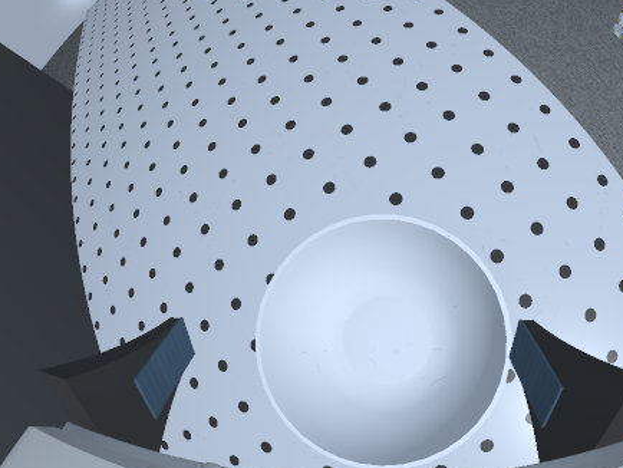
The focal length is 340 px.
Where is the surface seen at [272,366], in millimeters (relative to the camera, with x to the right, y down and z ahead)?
(-26, 81, 197)

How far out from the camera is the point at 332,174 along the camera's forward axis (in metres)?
0.258

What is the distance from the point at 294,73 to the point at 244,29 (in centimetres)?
12.2

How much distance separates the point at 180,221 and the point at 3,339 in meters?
0.405

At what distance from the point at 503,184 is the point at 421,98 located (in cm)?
9.7

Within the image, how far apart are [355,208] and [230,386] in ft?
0.560

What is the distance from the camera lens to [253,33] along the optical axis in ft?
1.116

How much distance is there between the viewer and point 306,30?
12.31 inches

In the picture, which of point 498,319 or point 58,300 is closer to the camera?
point 498,319

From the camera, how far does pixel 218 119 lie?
31.7 centimetres

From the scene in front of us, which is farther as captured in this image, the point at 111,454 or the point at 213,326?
the point at 213,326

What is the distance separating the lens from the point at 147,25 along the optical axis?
1.489ft

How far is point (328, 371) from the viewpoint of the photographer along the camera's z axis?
21.4 centimetres

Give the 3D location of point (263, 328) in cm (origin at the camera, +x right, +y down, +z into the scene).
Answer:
(-3.0, 5.6, 19.9)

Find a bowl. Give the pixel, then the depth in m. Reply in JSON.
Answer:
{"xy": [383, 342], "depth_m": 0.211}

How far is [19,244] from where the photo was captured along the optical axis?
47.6 cm

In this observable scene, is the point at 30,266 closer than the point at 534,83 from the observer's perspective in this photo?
No

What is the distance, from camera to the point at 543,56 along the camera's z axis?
100.3cm
